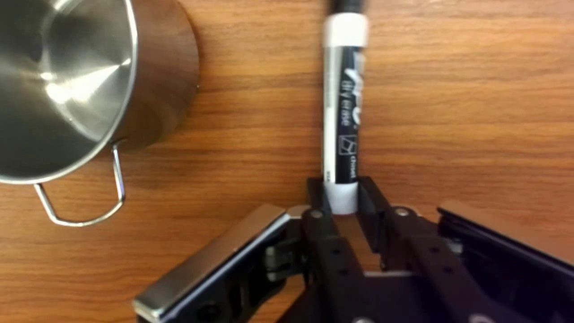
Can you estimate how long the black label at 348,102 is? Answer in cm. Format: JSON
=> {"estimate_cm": 6.3}
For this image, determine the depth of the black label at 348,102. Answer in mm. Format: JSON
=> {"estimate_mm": 152}
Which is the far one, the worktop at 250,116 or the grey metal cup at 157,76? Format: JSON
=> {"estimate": "worktop"}
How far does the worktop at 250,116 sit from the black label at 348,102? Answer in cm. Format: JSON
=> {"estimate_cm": 5.3}
